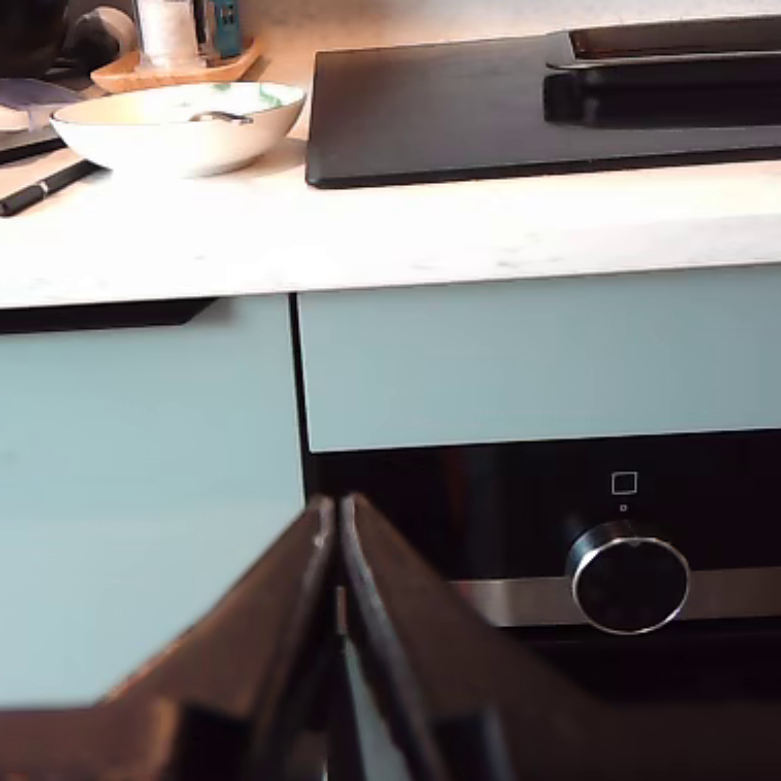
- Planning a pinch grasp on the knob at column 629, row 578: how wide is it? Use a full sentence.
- The breadth of the knob at column 629, row 578 is about 2.1 in.
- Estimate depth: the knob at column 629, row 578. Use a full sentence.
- Seen from the camera, the knob at column 629, row 578 lies at a depth of 16.0 in.
